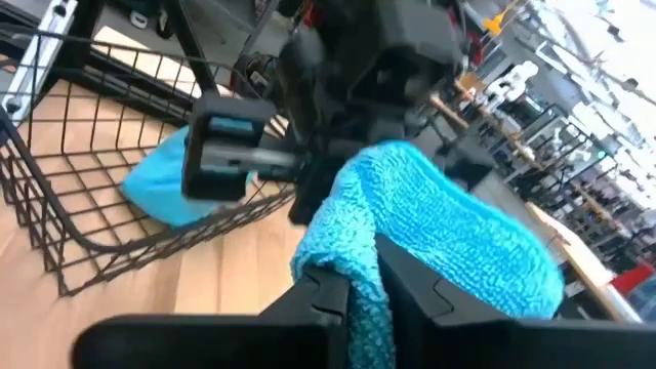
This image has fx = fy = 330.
what is distance of the surface at (631, 170) to the camera
about 414 cm

closer to camera: the surface at (440, 25) or the surface at (93, 176)?
the surface at (440, 25)

Quick one: depth of the surface at (603, 100)?
about 433 cm

How far are the surface at (93, 176) and the surface at (603, 100) from each other?
about 565 cm

How far away does the surface at (361, 128) sit from the point where this was shot?
about 17 cm

camera to the surface at (623, 74) distance pls
about 418 cm

how far away is the surface at (477, 118) from the camera in this shot
about 343 cm

